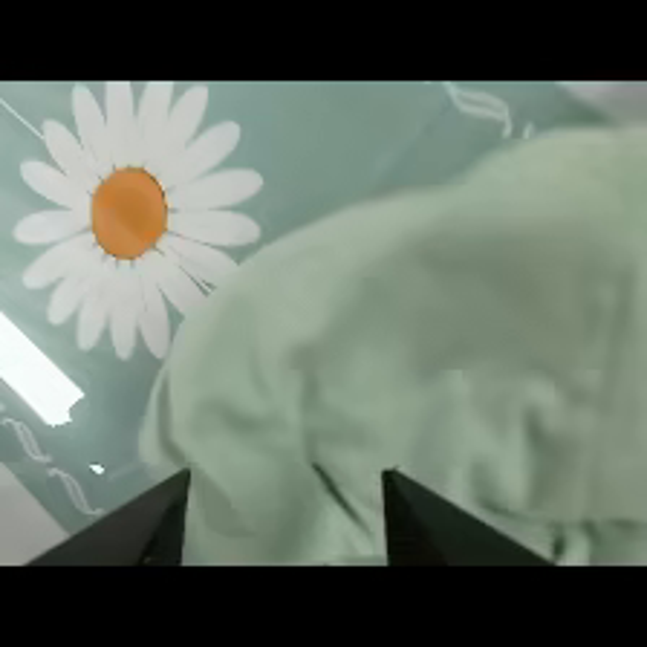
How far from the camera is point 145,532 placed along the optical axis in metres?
0.148

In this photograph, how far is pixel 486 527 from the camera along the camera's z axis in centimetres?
15.2
